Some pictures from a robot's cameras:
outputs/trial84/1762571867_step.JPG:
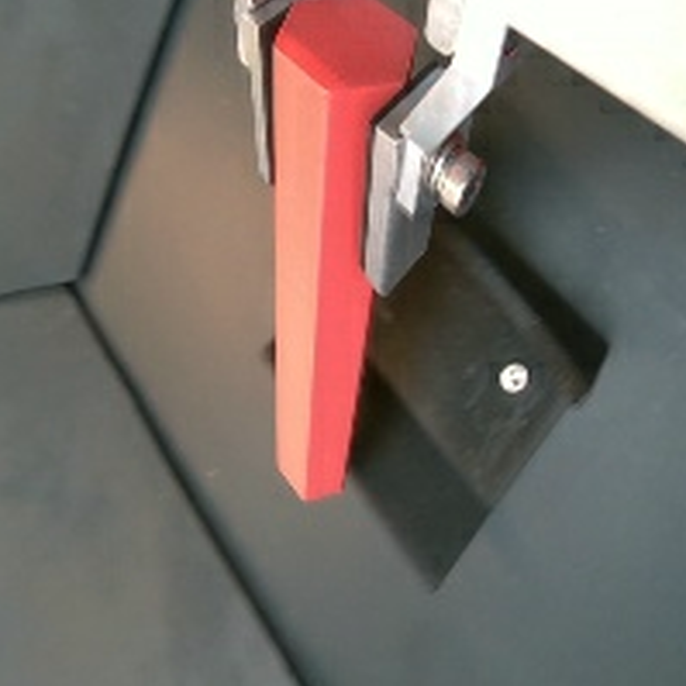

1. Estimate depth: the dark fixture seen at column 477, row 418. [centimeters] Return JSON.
{"result_cm": 25.8}
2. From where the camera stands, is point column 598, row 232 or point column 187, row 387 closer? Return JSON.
{"result": "point column 598, row 232"}
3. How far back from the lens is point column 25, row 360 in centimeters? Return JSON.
{"result_cm": 38.9}
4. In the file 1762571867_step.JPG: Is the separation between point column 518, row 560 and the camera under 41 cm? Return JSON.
{"result": true}
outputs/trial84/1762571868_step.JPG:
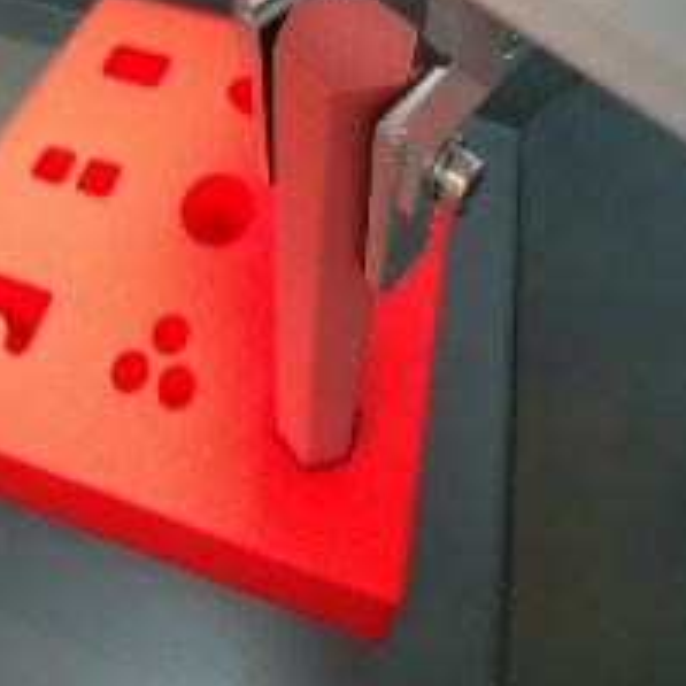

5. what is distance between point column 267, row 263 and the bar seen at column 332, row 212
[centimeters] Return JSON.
{"result_cm": 11.6}
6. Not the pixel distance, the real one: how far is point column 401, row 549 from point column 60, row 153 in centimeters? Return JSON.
{"result_cm": 22.3}
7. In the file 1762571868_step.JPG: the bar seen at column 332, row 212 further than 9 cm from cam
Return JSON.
{"result": true}
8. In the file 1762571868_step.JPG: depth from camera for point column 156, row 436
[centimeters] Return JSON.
{"result_cm": 20.6}
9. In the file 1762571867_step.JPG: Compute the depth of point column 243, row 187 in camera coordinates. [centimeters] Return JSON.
{"result_cm": 32.1}
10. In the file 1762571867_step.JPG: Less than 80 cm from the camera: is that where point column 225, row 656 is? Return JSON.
{"result": true}
